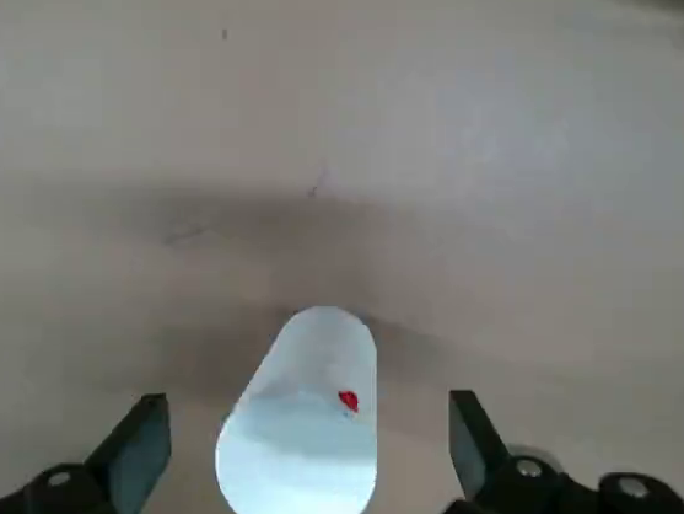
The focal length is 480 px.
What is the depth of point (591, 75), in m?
0.25
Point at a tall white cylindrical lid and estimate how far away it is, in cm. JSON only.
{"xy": [295, 450], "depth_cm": 16.7}
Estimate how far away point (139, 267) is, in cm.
28.2
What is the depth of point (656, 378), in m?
0.26
